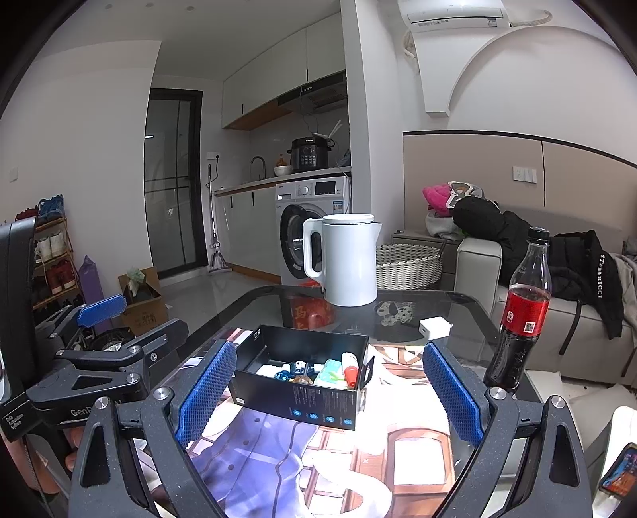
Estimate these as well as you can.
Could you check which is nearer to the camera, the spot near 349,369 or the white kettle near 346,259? The spot near 349,369.
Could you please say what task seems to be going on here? Robot grippers seem to be getting ready to handle items on a table, though the exact task isn't clear.
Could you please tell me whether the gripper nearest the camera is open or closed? The gripper is open, with its two blue-padded fingers spread apart.
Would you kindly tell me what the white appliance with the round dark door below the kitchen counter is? It is a front-loading washing machine.
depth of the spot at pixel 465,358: 14.8 inches.
